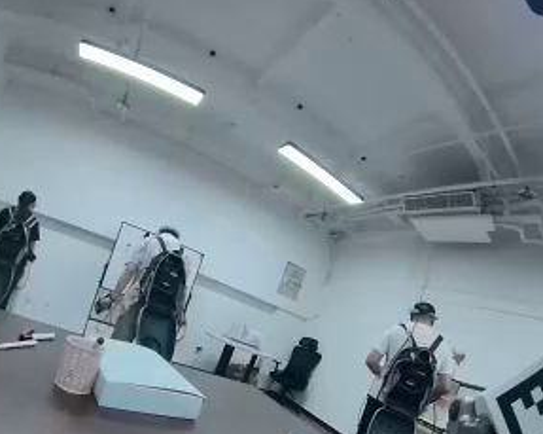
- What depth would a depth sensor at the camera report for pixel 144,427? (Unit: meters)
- 0.37 m
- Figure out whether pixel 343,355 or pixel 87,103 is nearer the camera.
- pixel 87,103
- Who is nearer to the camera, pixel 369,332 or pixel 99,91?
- pixel 99,91
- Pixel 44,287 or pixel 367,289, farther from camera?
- pixel 367,289
